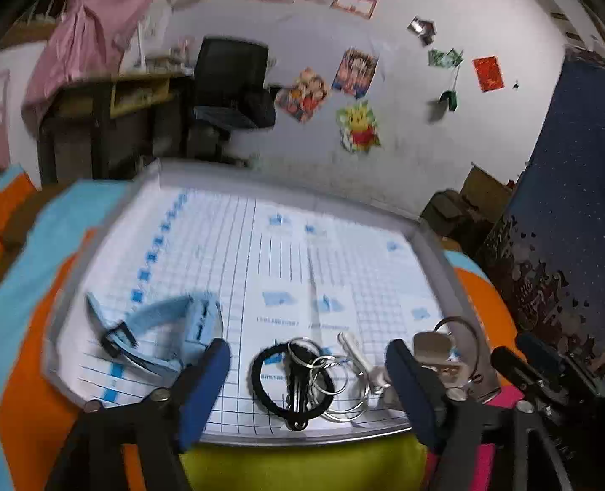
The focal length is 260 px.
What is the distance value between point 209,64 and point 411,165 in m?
1.743

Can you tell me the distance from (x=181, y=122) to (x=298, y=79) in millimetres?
875

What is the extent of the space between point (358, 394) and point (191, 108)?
4.898 ft

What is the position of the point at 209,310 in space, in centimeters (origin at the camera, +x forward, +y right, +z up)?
(13.3, -5.1, -3.5)

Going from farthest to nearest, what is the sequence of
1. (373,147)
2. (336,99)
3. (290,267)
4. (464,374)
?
(373,147)
(336,99)
(290,267)
(464,374)

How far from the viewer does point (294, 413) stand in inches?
5.19

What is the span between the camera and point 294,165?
1967mm

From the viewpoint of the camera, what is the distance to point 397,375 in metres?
0.089

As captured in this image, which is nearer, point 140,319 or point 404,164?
point 140,319

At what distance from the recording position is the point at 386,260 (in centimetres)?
28.5

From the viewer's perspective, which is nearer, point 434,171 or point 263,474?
point 263,474

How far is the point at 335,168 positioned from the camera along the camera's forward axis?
6.585 ft

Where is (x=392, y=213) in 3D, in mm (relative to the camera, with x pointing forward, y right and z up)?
(330, 119, 44)

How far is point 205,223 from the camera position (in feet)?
0.779

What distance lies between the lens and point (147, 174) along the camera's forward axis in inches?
9.17

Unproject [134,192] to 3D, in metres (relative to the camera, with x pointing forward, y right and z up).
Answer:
(0.214, -0.165, 0.057)

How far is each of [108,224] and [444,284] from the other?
0.346m

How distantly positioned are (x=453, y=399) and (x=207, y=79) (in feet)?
5.526

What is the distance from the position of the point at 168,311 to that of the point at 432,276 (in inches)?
11.06

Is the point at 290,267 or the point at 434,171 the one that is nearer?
the point at 290,267

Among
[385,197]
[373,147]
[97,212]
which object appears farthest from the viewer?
[385,197]

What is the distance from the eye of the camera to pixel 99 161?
2.103ft

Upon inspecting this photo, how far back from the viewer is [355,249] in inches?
11.08
